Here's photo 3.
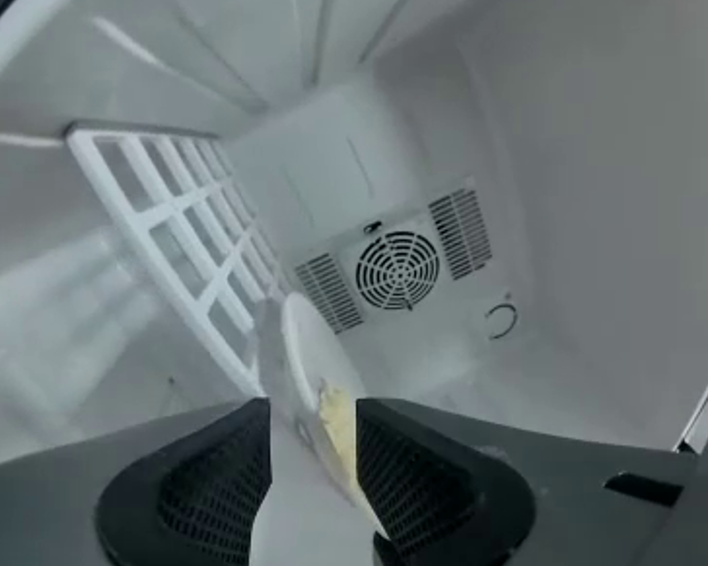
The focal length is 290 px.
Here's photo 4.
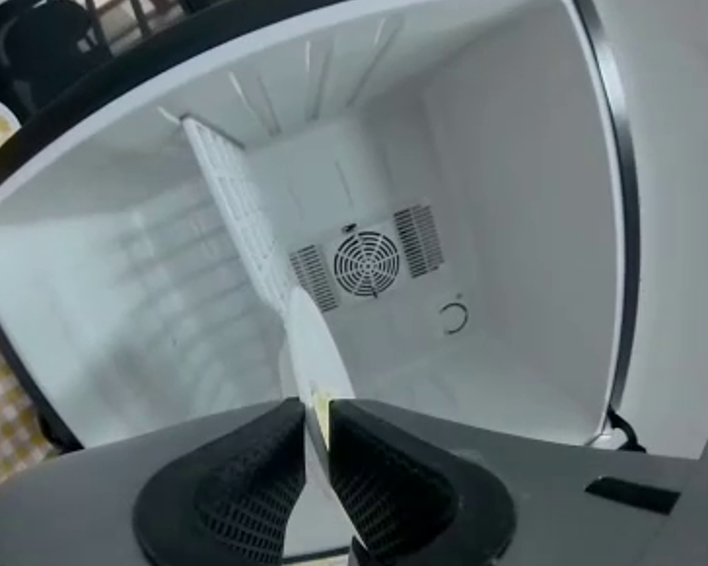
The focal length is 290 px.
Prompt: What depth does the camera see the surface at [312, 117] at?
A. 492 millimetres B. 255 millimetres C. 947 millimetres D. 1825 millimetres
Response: B.

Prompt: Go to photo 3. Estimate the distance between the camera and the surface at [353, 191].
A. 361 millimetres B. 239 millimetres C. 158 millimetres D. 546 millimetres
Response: B.

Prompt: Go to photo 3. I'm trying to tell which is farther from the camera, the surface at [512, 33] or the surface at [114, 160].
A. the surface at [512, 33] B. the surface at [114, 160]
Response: A.

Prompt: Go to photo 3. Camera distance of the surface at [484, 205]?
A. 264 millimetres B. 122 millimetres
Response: A.

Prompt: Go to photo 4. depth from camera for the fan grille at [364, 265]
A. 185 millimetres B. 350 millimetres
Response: B.

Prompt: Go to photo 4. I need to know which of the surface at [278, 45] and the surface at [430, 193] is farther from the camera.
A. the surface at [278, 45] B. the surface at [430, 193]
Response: B.

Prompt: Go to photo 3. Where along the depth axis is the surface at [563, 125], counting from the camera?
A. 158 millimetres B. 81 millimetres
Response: A.

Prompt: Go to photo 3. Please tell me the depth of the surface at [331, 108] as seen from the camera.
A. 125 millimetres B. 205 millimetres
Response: B.

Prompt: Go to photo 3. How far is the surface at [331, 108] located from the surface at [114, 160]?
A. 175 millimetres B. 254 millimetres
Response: A.

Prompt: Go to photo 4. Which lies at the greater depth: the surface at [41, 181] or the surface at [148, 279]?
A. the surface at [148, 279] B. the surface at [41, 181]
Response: A.

